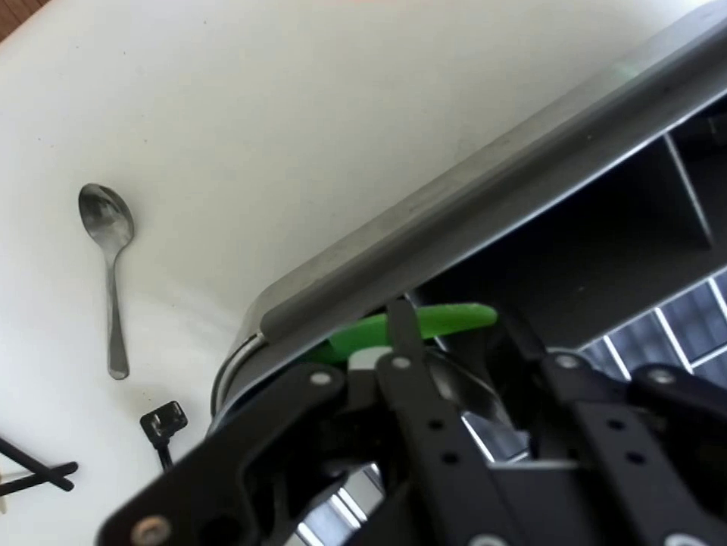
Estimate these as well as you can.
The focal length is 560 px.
Prompt: What's the range from the camera to the point at (51, 495)?
(1) 39.5 centimeters
(2) 210.4 centimeters
(3) 120.5 centimeters
(4) 69.0 centimeters
Response: (1) 39.5 centimeters

Prompt: Find the distance between the point at (51, 495) and the point at (426, 140).
(1) 17.5 centimeters
(2) 36.0 centimeters
(3) 8.5 centimeters
(4) 4.2 centimeters
Response: (2) 36.0 centimeters

Prompt: What is the depth value of the point at (121, 202)?
(1) 14.8 centimeters
(2) 31.8 centimeters
Response: (2) 31.8 centimeters

Prompt: The point at (562, 182) vs the point at (18, 461), which is nearer the lens?
(1) the point at (562, 182)
(2) the point at (18, 461)
Response: (1) the point at (562, 182)

Prompt: What's the depth of the point at (700, 386) in this frame?
(1) 11.8 centimeters
(2) 6.8 centimeters
Response: (1) 11.8 centimeters

